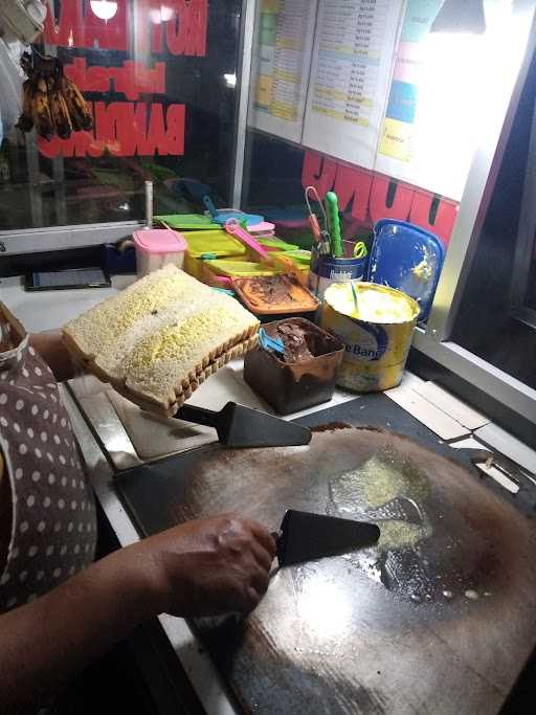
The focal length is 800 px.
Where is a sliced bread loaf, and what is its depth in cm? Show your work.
Pixel: (160, 337)
Endpoints: (72, 352), (257, 320)
Span in the image = sqrt((257 - 72)^2 + (352 - 320)^2) = 188 px
True span: about 25.1 cm
Depth = focal length * true span / span in the image = 800 * 25.1 / 188 = 106.8 cm
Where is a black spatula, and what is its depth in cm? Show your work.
Pixel: (246, 426)
Endpoints: (177, 412), (310, 439)
Span in the image = sqrt((310 - 177)^2 + (439 - 412)^2) = 136 px
True span: about 17.7 cm
Depth = focal length * true span / span in the image = 800 * 17.7 / 136 = 104.1 cm
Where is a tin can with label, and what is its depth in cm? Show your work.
Pixel: (371, 334)
Endpoints: (361, 283), (380, 390)
Span in the image = sqrt((380 - 361)^2 + (390 - 283)^2) = 109 px
True span: about 15.9 cm
Depth = focal length * true span / span in the image = 800 * 15.9 / 109 = 116.7 cm
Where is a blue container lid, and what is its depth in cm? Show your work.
Pixel: (406, 261)
Endpoints: (380, 220), (431, 303)
Span in the image = sqrt((431 - 380)^2 + (303 - 220)^2) = 97 px
True span: about 15.2 cm
Depth = focal length * true span / span in the image = 800 * 15.2 / 97 = 125.4 cm
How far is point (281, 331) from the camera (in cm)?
116.3
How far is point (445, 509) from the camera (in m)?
0.973
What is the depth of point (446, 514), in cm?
96.6
